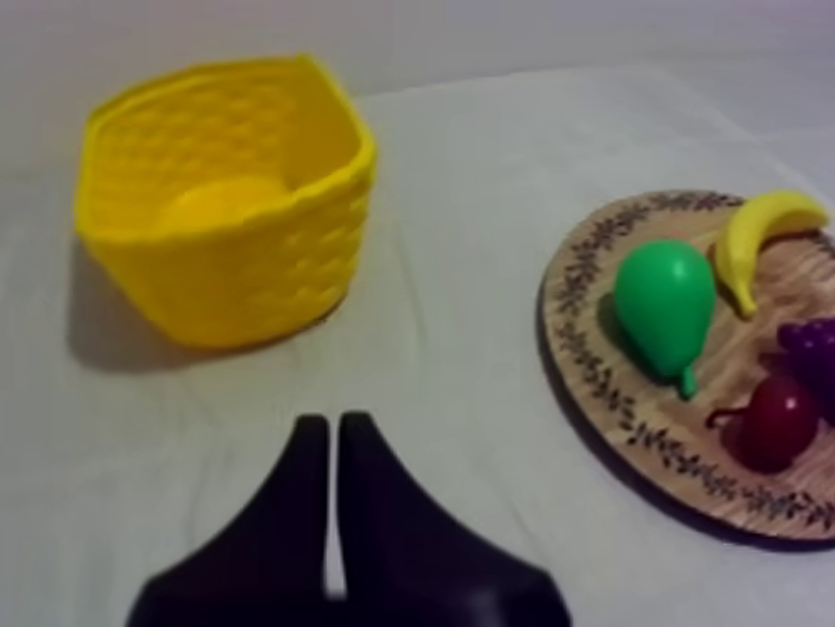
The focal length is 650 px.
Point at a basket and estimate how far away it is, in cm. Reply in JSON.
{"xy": [227, 175], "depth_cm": 56.9}
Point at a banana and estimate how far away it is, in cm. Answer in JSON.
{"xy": [780, 214], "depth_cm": 42.2}
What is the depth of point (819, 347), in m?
0.322
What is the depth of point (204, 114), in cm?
52.9
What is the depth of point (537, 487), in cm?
33.5
